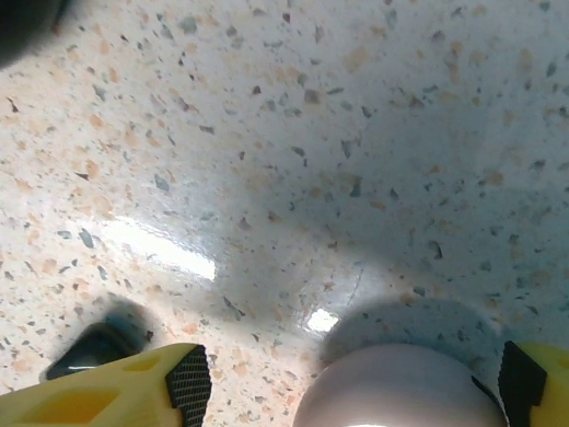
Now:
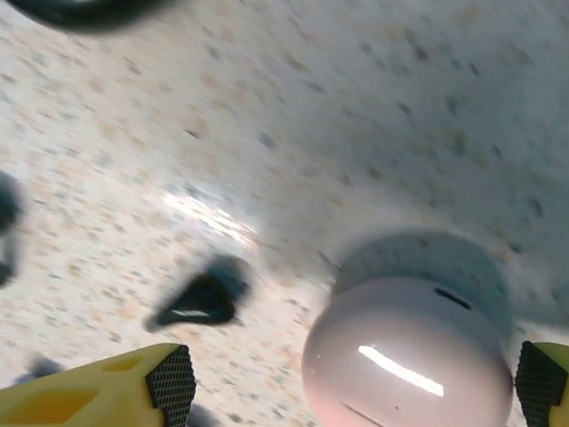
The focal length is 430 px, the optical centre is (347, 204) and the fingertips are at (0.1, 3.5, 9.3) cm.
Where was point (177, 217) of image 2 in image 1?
[73, 263]
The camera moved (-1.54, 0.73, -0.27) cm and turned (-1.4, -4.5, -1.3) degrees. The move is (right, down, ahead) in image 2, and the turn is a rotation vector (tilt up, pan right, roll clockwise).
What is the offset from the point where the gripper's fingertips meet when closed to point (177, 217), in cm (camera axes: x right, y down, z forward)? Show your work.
In image 1: (73, 263)
Lens distortion: small
With the camera's turn undone = (73, 263) rotated by (1.4, 4.5, 1.3) degrees = (118, 244)
Disparity in x = 118 − 177 = -59 px
Pixels from centre = 118 − 347 = -229 px
Depth = (focal length × move right − pixels from centre × move ahead) ÷ disparity = (430 × (-1.54) − (-229) × (-0.27)) ÷ (-59) = (-662.2 − 61.83) ÷ (-59) = -724.03 ÷ (-59) = 12.3 cm
Right of the camera = (x − centre x) × depth ÷ focal length = (177 − 347) × 12.3 ÷ 430 = -4.9 cm
Down from the camera = (y − centre y) × depth ÷ focal length = (217 − 204) × 12.3 ÷ 430 = 0.4 cm
From the fingertips = (right, down, depth) − fingertips = (-4.9, 0.4, 12.3) − (0.1, 3.5, 9.3) = (-5.0, -3.1, 3.0) cm
Would closing now pinch that exact spot? no
